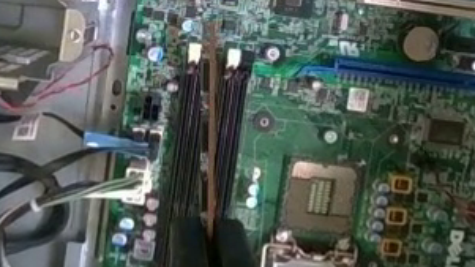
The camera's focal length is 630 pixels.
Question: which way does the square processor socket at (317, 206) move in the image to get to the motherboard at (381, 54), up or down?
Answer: Up

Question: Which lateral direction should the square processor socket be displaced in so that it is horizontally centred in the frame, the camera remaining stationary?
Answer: Left

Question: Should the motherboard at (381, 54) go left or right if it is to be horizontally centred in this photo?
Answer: Left

